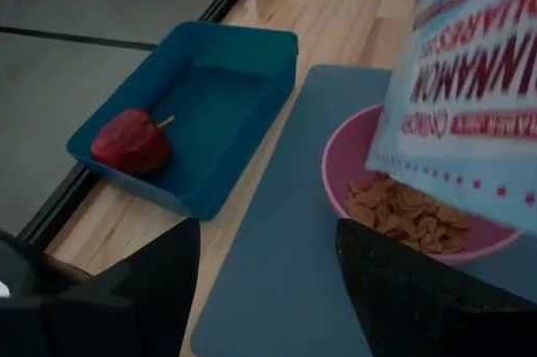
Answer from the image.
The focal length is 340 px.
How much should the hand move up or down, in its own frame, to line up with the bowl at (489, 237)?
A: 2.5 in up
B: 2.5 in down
B
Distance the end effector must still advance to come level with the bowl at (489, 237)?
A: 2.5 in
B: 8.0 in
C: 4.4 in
C
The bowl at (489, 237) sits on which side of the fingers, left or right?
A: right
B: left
A
